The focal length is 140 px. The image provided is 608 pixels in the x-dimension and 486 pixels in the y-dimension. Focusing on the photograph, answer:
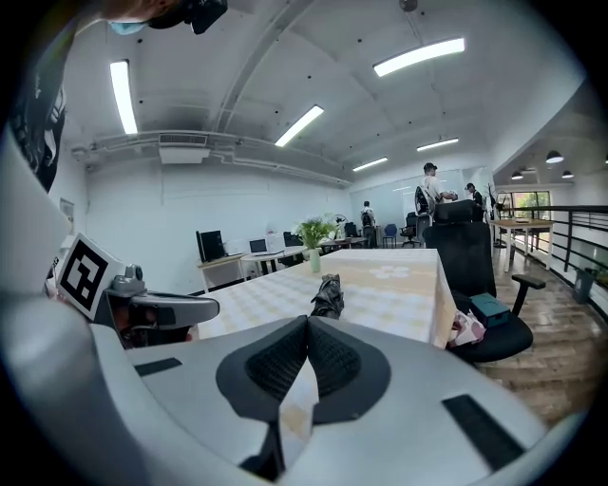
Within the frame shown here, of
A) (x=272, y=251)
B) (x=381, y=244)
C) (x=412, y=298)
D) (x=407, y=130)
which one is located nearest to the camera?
(x=412, y=298)

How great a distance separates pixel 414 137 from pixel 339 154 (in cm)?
248.3

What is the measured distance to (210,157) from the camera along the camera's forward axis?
8.128ft

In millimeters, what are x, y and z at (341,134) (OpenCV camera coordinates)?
(980, -3080, 3329)

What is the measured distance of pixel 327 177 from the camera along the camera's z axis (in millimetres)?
4397

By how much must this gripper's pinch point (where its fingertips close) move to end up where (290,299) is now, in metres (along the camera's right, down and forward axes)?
(-0.047, 0.130, 0.355)

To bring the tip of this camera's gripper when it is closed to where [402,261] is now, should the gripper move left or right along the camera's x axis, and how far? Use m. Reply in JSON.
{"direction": "right", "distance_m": 0.500}

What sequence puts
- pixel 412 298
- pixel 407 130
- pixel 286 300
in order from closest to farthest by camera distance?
1. pixel 412 298
2. pixel 286 300
3. pixel 407 130

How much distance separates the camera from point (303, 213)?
4.196 m

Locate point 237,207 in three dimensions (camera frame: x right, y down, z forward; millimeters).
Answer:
(-1534, -839, 2941)

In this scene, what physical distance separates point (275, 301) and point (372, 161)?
181.46 inches

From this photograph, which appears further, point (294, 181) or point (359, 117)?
point (294, 181)

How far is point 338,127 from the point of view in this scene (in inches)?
120.21

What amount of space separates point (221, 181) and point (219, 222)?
0.906m

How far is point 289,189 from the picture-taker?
12.719ft

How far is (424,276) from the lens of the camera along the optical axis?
434mm

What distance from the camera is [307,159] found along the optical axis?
3840 mm

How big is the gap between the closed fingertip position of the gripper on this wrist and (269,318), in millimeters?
308

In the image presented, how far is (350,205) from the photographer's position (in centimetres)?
560.6

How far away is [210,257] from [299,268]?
5.571 feet

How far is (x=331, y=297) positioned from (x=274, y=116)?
3.436 meters

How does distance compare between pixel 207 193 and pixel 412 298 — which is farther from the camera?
pixel 207 193

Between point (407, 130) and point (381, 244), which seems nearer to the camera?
point (407, 130)

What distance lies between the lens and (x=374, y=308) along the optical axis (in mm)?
331

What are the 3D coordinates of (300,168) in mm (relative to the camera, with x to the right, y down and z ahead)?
(-147, -2053, 3553)

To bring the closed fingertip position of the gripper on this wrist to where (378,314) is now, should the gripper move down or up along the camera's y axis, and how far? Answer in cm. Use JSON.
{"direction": "down", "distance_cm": 11.6}

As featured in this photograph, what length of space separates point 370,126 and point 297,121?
2488 mm
